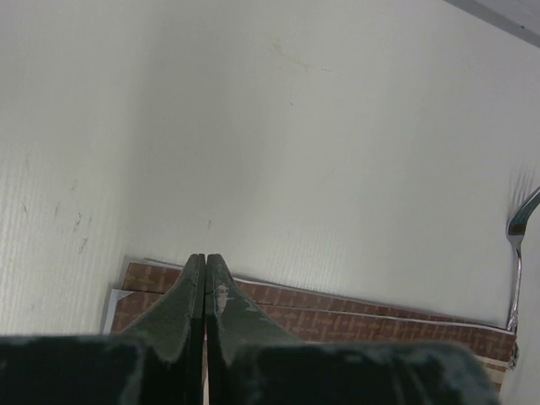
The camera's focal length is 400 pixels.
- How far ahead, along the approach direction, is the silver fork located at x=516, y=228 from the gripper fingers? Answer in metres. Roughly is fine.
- 0.15 m.
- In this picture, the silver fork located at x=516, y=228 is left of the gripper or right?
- Right.
